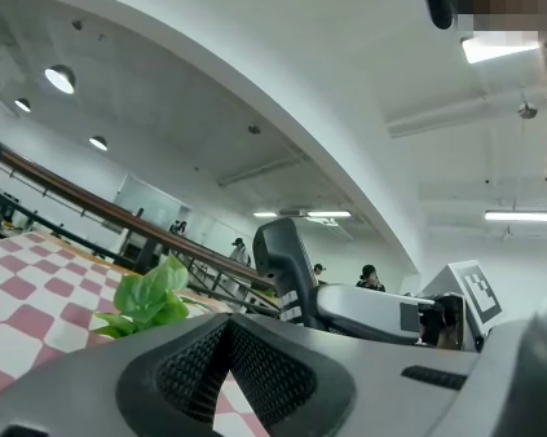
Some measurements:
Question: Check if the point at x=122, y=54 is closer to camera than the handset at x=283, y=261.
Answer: No

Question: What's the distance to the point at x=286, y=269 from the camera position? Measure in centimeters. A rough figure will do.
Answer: 15 centimeters

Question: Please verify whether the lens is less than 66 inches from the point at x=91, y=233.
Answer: No

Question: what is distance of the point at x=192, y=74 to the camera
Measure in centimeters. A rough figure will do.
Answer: 231 centimeters

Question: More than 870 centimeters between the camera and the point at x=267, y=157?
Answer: No

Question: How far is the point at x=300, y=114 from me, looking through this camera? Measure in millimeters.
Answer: 1497 millimeters

